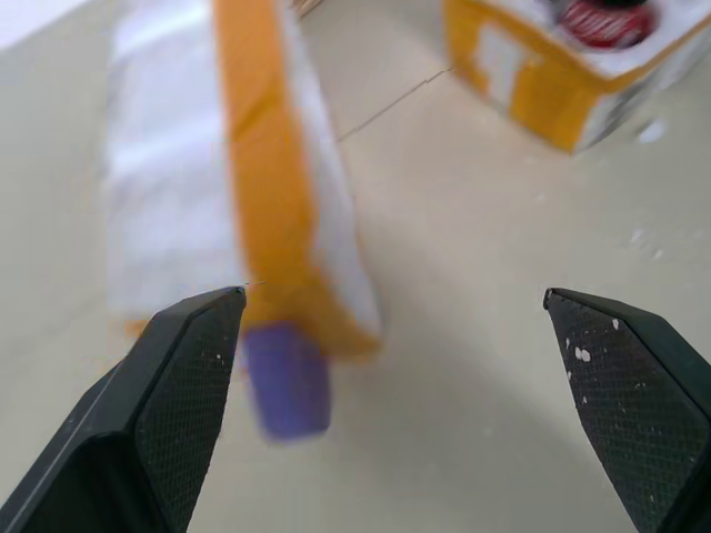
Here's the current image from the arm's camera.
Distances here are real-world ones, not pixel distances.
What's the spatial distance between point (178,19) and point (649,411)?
approximately 26.5 centimeters

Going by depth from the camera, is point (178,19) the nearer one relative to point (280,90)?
no

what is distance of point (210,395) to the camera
approximately 8.0 centimeters

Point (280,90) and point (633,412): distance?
approximately 17.5 centimeters

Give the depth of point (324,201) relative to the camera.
approximately 18.4 centimeters

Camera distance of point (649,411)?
approximately 6.7 centimeters

